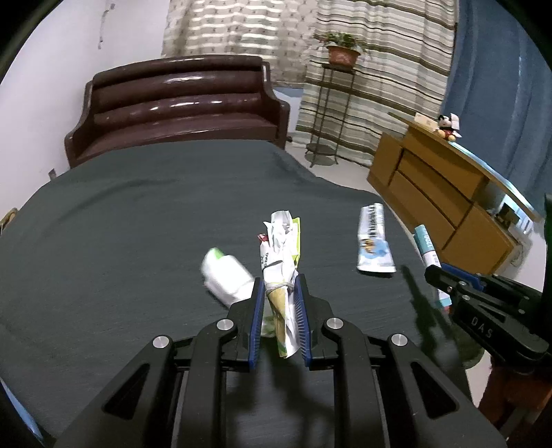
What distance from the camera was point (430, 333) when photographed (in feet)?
0.495

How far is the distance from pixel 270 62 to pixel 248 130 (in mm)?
890

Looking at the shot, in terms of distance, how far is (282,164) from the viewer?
41.8 cm

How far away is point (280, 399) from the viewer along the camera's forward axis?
0.360ft

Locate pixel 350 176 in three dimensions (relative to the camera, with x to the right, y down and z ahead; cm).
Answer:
(60.3, -47.4, 170.2)

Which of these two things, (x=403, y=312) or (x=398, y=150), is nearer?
(x=403, y=312)

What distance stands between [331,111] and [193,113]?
4.026 feet

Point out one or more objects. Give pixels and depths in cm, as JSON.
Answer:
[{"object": "brown leather sofa", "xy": [179, 103], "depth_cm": 140.7}, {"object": "plant stand", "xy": [336, 100], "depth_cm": 158.1}, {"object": "wooden dresser", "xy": [445, 203], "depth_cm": 90.9}, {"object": "dark table", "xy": [121, 224], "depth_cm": 20.7}]

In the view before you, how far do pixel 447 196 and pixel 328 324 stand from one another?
1.239m

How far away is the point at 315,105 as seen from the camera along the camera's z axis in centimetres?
174.0

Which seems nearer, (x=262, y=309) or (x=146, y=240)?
(x=262, y=309)

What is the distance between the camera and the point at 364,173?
5.949ft

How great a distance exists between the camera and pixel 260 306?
0.297 feet

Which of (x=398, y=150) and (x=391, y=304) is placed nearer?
(x=391, y=304)

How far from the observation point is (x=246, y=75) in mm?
1546

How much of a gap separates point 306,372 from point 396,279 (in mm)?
138

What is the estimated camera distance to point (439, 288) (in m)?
0.146

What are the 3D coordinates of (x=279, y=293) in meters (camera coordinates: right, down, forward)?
(0.000, 0.033, 0.112)
